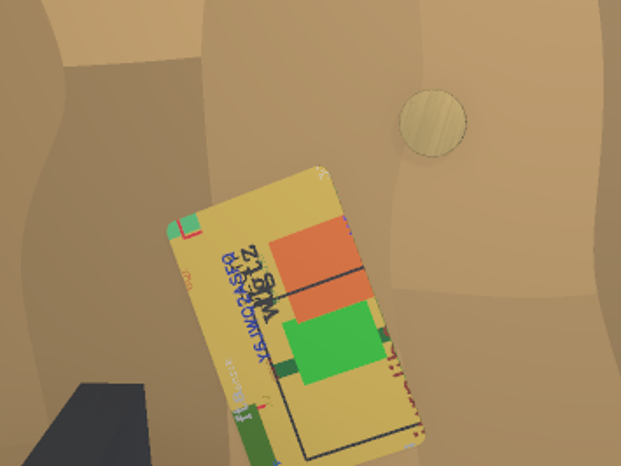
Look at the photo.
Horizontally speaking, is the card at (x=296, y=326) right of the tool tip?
nope

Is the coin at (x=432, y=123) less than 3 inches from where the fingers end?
nope

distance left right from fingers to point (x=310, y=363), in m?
left by 0.029 metres

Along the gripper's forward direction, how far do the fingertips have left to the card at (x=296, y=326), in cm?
9.5 centimetres

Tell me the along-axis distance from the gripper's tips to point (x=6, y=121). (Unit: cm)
12.5 centimetres

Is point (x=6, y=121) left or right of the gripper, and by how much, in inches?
left by 5.0 inches

